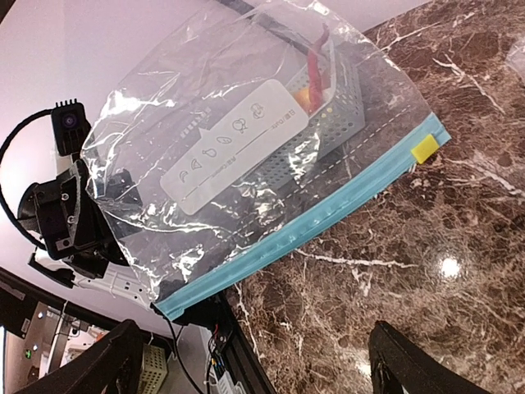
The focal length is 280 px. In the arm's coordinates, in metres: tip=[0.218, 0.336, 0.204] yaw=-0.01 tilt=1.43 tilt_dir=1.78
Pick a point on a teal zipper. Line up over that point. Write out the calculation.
Teal zipper: at (283, 244)
Spot straight below the gripper: (456, 360)
Gap right in the picture ≈ 0.003 m
Gap up in the picture ≈ 0.051 m
Picture right, in the arm's axes = (cos(yaw), sin(yaw)) = (cos(-0.01), sin(-0.01)) = (1.000, -0.010)
Picture up, in the arm's axes = (-sin(yaw), cos(yaw)) = (0.010, 1.000)
Move = gap right * picture right + gap up * picture up = 0.003 * (1.000, -0.010) + 0.051 * (0.010, 1.000) = (0.004, 0.051) m
Goal = tip + move = (0.218, 0.336) + (0.004, 0.051) = (0.222, 0.387) m
Distance to move = sqrt(0.004^2 + 0.051^2) = 0.051 m
Lined up before moving (within 0.02 m)? 0.051 >= 0.02, so no
